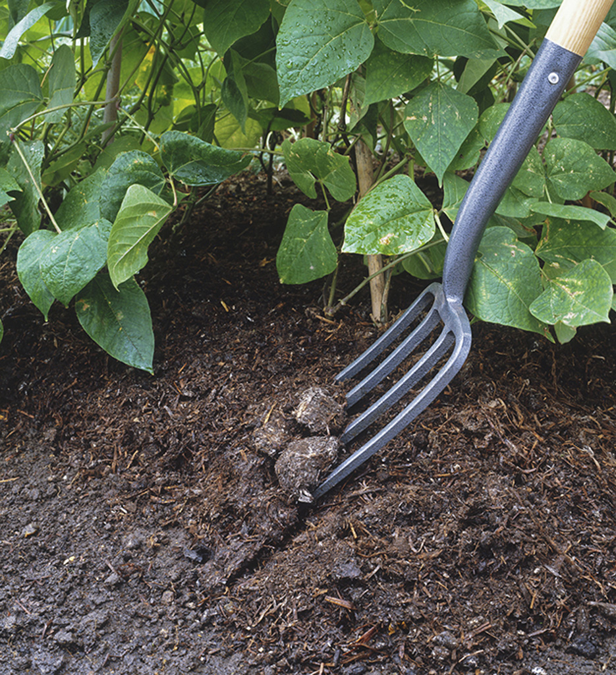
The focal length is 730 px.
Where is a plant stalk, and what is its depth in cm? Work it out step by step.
Location: (375, 258)
Edge pixels: (360, 139), (381, 324)
Apparent size = √((381 - 360)² + (324 - 139)²) = 186 px
Physical size ≈ 19.5 cm
Distance = focal length × physical size / apparent size = 730 × 19.5 / 186 = 76.5 cm
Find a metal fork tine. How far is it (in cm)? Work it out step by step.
Location: (399, 418)
Edge pixels: (315, 499), (470, 348)
Apparent size = √((470 - 315)² + (499 - 348)²) = 216 px
Physical size ≈ 18.9 cm
Distance = focal length × physical size / apparent size = 730 × 18.9 / 216 = 63.9 cm
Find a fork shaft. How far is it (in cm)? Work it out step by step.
Location: (505, 161)
Edge pixels: (445, 292), (560, 47)
Apparent size = √((560 - 445)² + (292 - 47)²) = 271 px
Physical size ≈ 22.8 cm
Distance = focal length × physical size / apparent size = 730 × 22.8 / 271 = 61.4 cm
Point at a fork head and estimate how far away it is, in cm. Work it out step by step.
Location: (418, 372)
Edge pixels: (317, 498), (452, 301)
Apparent size = √((452 - 317)² + (498 - 301)²) = 239 px
Physical size ≈ 21.8 cm
Distance = focal length × physical size / apparent size = 730 × 21.8 / 239 = 66.6 cm
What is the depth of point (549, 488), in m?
0.650
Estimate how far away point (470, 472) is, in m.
0.654
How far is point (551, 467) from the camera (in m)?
0.664
